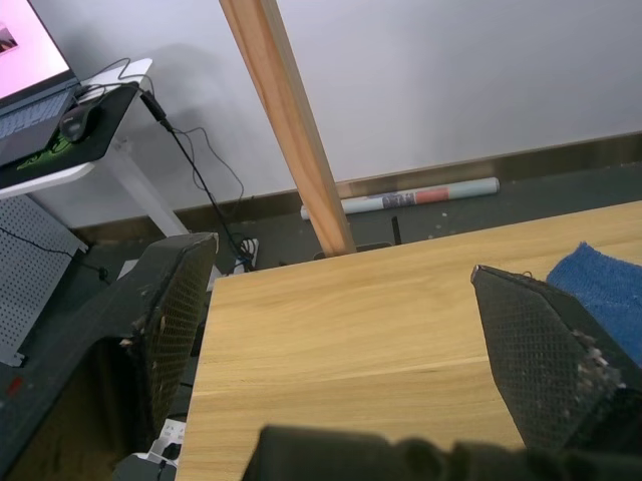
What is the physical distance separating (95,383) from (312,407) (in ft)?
0.76

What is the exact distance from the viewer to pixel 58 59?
1.03m

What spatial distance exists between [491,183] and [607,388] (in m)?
1.38

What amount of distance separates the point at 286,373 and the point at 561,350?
0.827ft

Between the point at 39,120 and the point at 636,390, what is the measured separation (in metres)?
1.16

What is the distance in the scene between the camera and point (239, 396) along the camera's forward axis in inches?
11.92

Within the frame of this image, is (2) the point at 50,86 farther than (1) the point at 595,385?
Yes

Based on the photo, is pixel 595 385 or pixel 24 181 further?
pixel 24 181

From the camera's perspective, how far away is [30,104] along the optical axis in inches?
40.49

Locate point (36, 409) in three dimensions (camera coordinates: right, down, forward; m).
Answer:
(-0.045, 0.026, 0.061)

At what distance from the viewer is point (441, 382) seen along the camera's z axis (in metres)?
0.25

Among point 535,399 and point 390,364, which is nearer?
point 535,399

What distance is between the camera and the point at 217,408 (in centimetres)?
30.5

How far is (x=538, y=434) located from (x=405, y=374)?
0.20 metres

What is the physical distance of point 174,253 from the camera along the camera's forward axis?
0.08 m

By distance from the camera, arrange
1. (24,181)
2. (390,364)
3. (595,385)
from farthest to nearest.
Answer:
(24,181) > (390,364) > (595,385)

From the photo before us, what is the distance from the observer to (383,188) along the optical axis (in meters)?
1.44

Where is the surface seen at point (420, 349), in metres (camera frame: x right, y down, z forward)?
(0.069, 0.073, 0.267)

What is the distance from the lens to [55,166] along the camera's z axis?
82.2cm

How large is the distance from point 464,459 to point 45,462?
0.06 metres

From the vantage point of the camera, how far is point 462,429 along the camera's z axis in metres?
0.23

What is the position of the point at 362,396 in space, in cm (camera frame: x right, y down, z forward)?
(2.9, 10.5, 26.6)

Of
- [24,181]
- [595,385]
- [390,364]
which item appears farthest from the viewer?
[24,181]
